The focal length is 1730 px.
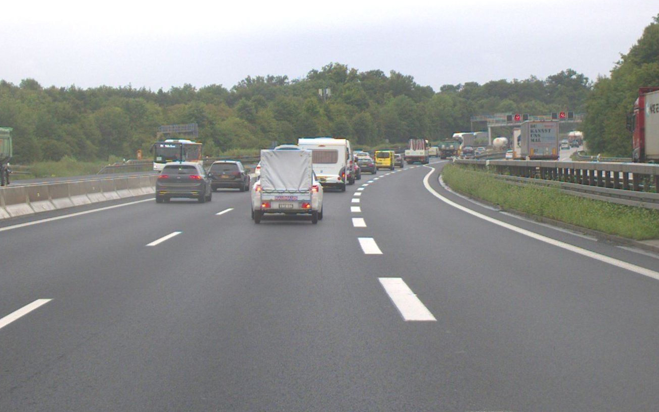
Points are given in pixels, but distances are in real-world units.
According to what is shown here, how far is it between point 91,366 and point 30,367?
451mm

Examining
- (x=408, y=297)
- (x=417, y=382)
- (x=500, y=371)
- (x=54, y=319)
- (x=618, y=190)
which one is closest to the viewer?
(x=417, y=382)

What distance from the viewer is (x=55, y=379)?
39.3 feet

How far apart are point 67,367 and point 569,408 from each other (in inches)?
156

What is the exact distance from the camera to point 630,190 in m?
37.9

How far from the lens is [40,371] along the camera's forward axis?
41.0 feet

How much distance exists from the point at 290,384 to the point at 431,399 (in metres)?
1.14

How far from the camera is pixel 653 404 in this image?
10950 millimetres

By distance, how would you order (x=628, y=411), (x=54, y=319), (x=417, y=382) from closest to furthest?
(x=628, y=411)
(x=417, y=382)
(x=54, y=319)

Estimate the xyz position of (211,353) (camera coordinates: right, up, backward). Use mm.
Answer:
(-930, -1155, -13661)

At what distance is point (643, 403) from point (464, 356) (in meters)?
2.56

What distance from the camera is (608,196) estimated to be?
40679mm

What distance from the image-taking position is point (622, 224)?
35.6 meters

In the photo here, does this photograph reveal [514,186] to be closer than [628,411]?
No

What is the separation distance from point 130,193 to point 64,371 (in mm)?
51325

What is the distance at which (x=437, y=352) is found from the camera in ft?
45.3

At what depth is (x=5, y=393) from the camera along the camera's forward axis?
11443 millimetres

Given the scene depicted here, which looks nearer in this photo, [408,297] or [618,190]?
[408,297]

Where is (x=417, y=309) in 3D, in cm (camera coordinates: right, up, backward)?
(91, -106, -1782)

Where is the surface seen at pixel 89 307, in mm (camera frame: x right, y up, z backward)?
(-2500, -1049, -18009)

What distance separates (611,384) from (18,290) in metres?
9.77

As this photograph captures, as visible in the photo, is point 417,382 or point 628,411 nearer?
point 628,411

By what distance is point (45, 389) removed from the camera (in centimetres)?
1161
